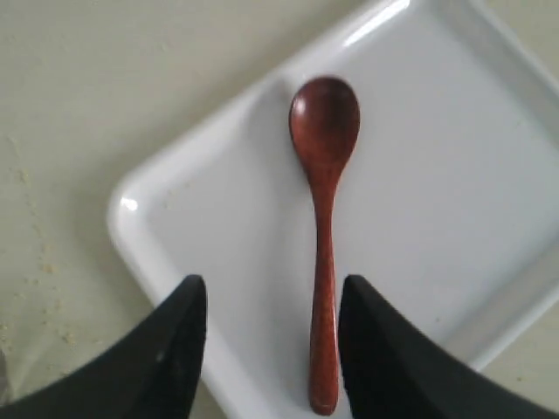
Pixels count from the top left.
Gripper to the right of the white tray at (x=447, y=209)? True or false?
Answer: false
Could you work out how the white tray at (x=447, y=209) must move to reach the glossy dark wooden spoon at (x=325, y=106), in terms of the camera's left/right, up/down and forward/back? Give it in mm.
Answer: 70 left, 58 up, 5 back
